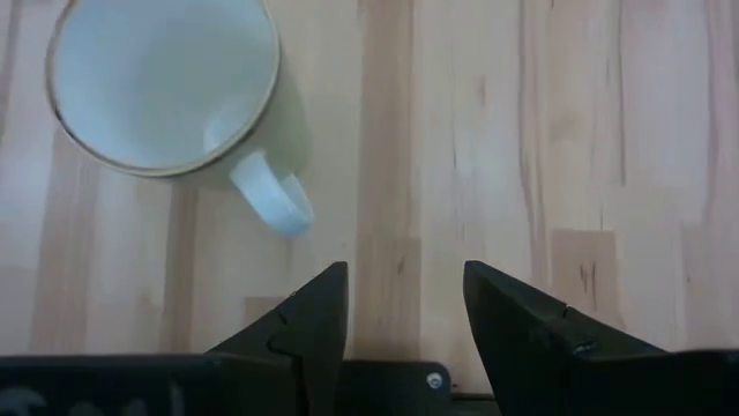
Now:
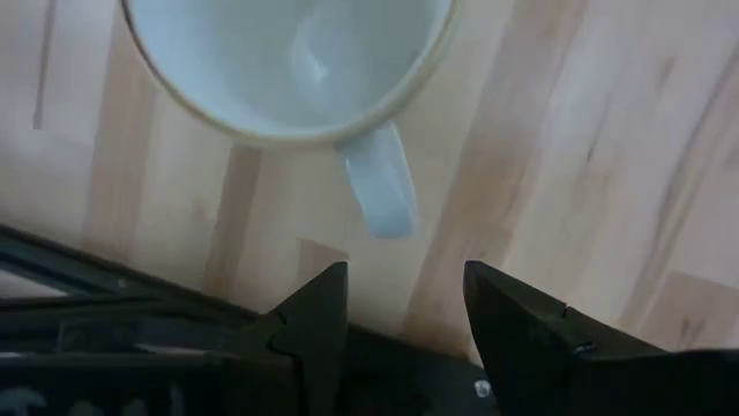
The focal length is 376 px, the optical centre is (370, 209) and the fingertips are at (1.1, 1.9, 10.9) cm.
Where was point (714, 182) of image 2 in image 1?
[549, 154]
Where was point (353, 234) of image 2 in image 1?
[289, 279]
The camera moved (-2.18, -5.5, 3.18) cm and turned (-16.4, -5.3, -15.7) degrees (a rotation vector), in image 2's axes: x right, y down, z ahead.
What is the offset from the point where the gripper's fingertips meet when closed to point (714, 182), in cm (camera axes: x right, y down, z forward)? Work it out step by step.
In image 1: (549, 154)
Lens distortion: small
Corrected for the turn = (549, 154) rotated by (16.4, 5.3, 15.7) degrees = (633, 96)
Disparity in y = 96 − 182 = -86 px
Pixels from centre = 96 − 209 = -113 px
Depth = (focal length × move down − pixels from centre × move ahead) / disparity = (376 × (-5.5) − (-113) × 3.18) / (-86) = (-2068 − (-359.34)) / (-86) = -1708.66 / (-86) = 19.9 cm
Right of the camera ≈ 18.5 cm
Down from the camera ≈ -1.5 cm
Offset = (right, down, depth) − fingertips = (18.5, -1.5, 19.9) − (1.1, 1.9, 10.9) = (17.4, -3.4, 9.0) cm
Would closing now pinch that exact spot? no
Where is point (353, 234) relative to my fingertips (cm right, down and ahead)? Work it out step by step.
In image 1: (289, 279)
Lens distortion: small
Corrected for the turn = (289, 279) rotated by (16.4, 5.3, 15.7) degrees = (324, 152)
Disparity in y = 152 − 234 = -82 px
Pixels from centre = 152 − 209 = -57 px
Depth = (focal length × move down − pixels from centre × move ahead) / disparity = (376 × (-5.5) − (-57) × 3.18) / (-82) = (-2068 − (-181.26)) / (-82) = -1886.74 / (-82) = 23.0 cm
Right of the camera = (x − centre x) × depth / focal length = (353 − 370) × 23.0 / 376 = -1.0 cm
Down from the camera = (y − centre y) × depth / focal length = (234 − 209) × 23.0 / 376 = 1.5 cm
Offset = (right, down, depth) − fingertips = (-1.0, 1.5, 23.0) − (1.1, 1.9, 10.9) = (-2.1, -0.4, 12.1) cm
Would closing now pinch that exact spot? no
